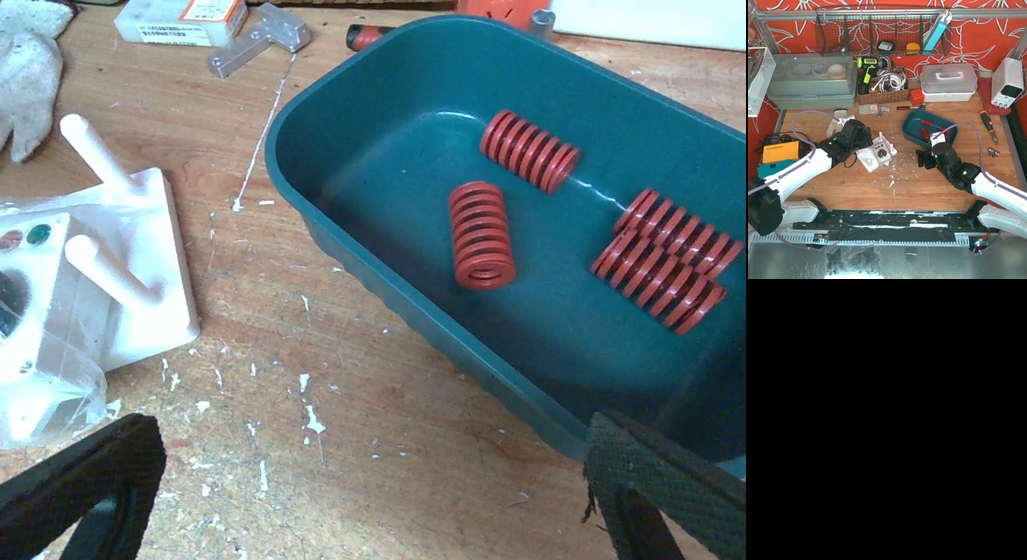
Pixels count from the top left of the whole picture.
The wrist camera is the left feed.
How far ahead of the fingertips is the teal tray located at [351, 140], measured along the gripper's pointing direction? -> 8.3 inches
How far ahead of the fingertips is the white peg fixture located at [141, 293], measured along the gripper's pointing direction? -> 4.8 inches
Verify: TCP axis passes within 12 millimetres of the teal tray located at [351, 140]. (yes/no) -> No
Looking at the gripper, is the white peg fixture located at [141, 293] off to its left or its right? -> Left
